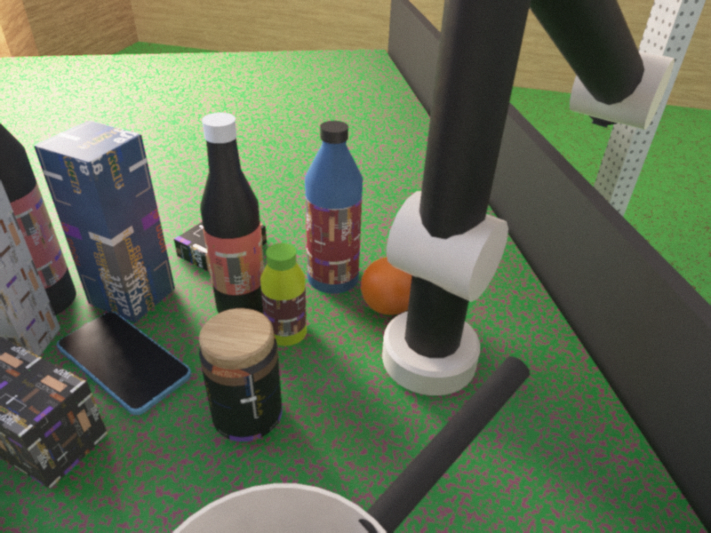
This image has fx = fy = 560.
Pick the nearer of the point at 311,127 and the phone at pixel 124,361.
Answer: The phone at pixel 124,361
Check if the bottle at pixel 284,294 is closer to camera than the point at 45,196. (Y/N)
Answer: Y
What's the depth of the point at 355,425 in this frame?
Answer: About 54.0 cm
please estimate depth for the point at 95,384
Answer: About 56.9 cm
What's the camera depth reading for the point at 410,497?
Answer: About 37.8 cm
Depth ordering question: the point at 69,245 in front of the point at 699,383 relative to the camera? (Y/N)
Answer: N
